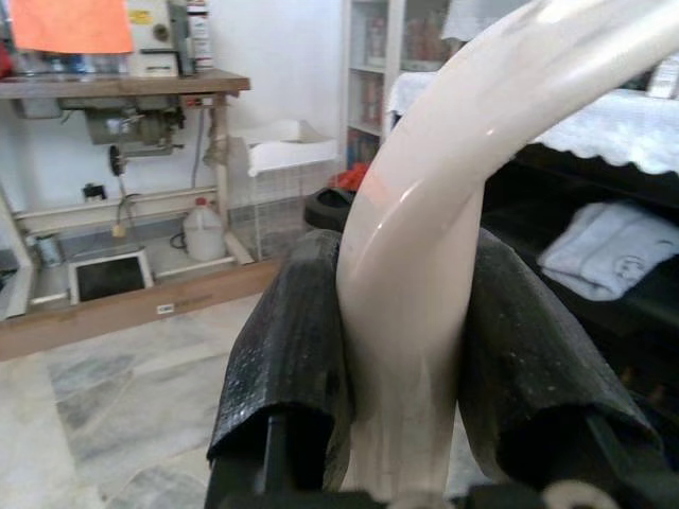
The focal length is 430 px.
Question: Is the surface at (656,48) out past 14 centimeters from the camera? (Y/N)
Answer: N

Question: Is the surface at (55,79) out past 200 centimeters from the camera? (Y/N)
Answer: N

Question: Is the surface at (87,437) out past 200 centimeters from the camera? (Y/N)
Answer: N

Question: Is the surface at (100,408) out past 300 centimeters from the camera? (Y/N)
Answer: N

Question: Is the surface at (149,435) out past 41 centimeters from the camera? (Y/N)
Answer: Y

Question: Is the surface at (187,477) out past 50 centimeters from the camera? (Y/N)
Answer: Y

